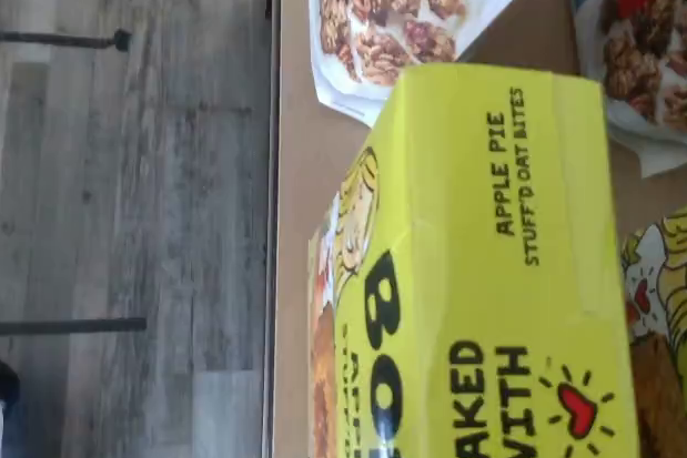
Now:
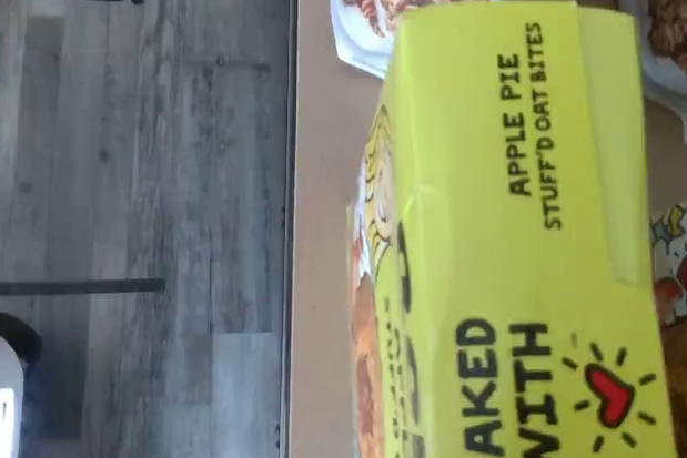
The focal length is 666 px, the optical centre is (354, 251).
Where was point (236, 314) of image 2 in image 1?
[217, 352]
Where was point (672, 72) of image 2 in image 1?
[627, 114]
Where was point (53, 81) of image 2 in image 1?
[38, 124]
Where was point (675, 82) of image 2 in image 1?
[631, 124]
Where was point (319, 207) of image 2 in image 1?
[301, 240]
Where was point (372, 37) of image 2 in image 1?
[349, 82]
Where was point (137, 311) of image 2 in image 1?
[117, 350]
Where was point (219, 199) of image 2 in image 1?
[201, 238]
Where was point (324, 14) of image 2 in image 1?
[305, 62]
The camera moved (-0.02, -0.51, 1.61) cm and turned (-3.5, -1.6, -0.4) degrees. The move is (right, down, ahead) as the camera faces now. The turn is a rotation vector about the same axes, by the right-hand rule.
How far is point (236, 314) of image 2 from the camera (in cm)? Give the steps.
Match in image 1: (217, 352)
Lens distortion: small
With the camera's turn undone = (217, 352) rotated by (3.5, 1.6, 0.4) degrees = (237, 309)
Shift in y = 309 - 314 = -5 px, too small to triangulate
Depth: about 98.3 cm
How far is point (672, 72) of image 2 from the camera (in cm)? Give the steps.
Match in image 1: (627, 114)
Lens distortion: small
With the camera's turn undone = (627, 114) rotated by (3.5, 1.6, 0.4) degrees = (654, 71)
Shift in x = 654 - 672 = -18 px
Pixels from centre = 654 - 354 = 300 px
Depth = (focal length * move right - pixels from centre * move ahead) / shift = (666 * (-0.02) - 300 * 1.61) / (-18) = (-13.32 - 483) / (-18) = -496.32 / (-18) = 27.6 cm
